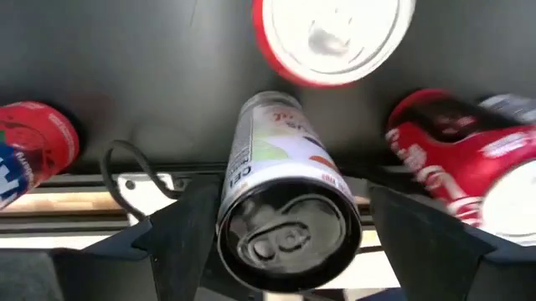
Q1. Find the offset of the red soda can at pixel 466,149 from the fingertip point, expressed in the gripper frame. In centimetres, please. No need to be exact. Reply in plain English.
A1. About 10 cm to the right, 1 cm up and 5 cm forward.

